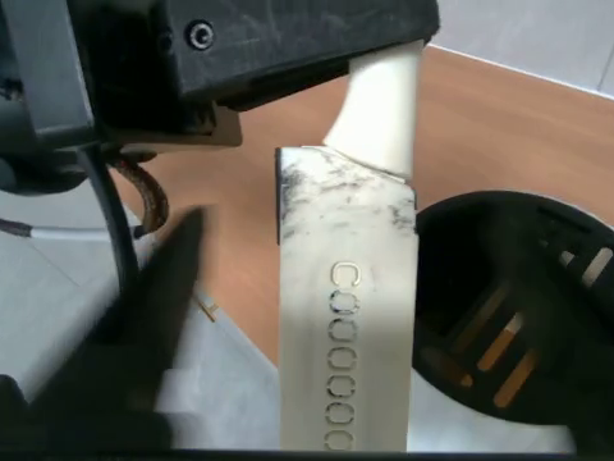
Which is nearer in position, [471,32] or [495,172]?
[495,172]

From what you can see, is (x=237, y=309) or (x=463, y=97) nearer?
(x=237, y=309)

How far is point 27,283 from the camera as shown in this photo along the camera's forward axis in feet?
3.627

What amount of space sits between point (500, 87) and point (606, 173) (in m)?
0.229

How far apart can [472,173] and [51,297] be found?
1.031m

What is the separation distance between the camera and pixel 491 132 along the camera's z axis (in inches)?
23.45

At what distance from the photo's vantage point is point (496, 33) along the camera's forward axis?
2.151 ft

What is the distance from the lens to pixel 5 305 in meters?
1.101

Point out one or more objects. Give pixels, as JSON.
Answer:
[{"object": "white marbled blade", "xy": [340, 334]}]

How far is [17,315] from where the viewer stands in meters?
1.069

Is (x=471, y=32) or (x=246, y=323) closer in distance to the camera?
(x=246, y=323)

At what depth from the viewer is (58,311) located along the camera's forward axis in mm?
1063

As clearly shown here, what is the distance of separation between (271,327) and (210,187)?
26.9 cm

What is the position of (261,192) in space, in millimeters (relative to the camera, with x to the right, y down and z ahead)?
(-65, -55, 610)

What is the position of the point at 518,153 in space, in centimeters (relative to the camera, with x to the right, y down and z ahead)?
(28.7, -10.5, 55.8)

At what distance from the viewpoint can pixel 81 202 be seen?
1022 millimetres

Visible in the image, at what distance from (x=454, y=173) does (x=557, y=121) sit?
18.0cm

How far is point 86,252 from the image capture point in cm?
109.3
